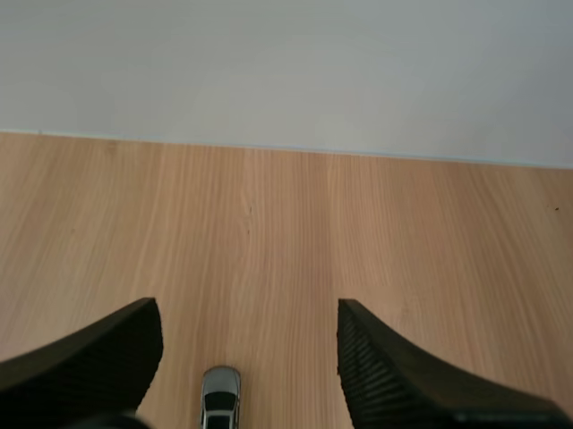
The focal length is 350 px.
> how far is it the small grey toy car at 219,397 to point 378,286
(Unit: centimeters) Number only.
15.1
> Please identify which of the small grey toy car at 219,397 and point 378,286 is nearest the camera.
small grey toy car at 219,397
> Does point 11,180 or point 512,368 sit farther from the camera?
point 11,180
> Distance of point 74,77 from the lens? (Unit: centimeters) Number only.
27.9
